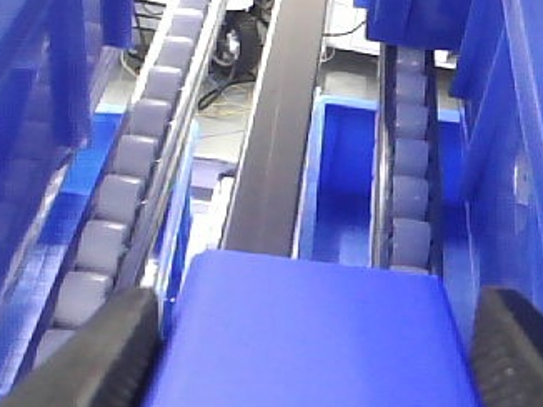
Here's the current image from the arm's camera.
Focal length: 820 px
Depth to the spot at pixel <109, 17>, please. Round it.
52 centimeters
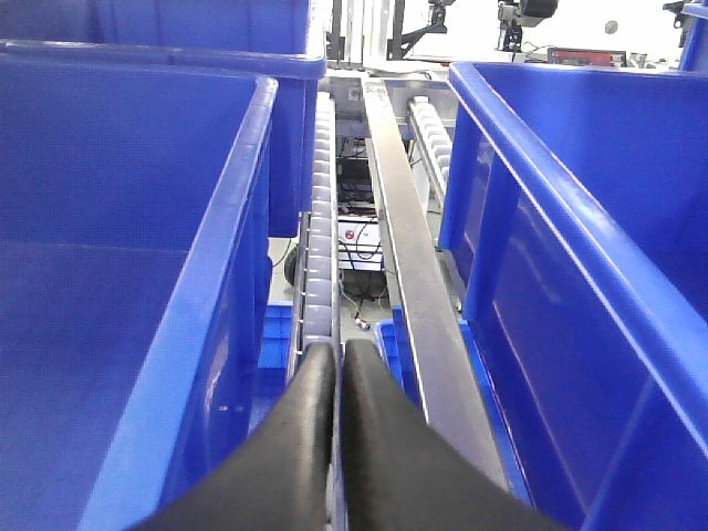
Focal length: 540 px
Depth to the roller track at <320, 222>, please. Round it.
56 centimeters
